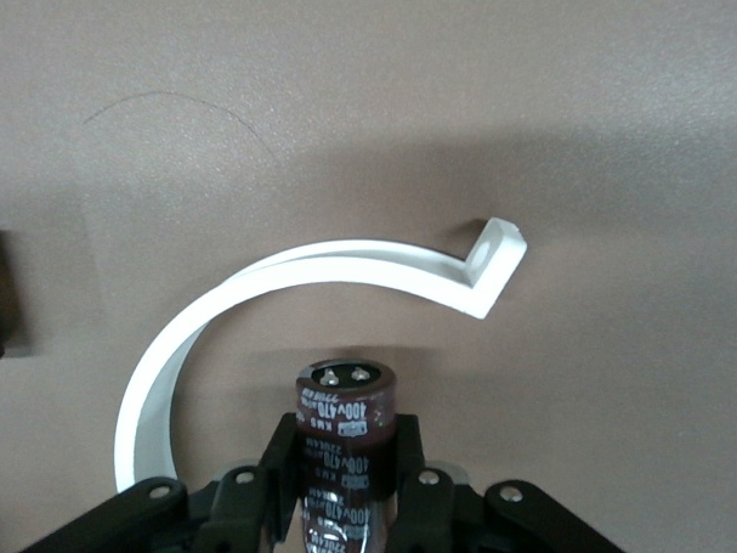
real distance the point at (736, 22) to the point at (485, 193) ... 0.086 metres.
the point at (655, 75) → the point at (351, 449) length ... 0.143 metres.
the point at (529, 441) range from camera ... 0.171 metres.
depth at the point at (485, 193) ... 0.152 metres.
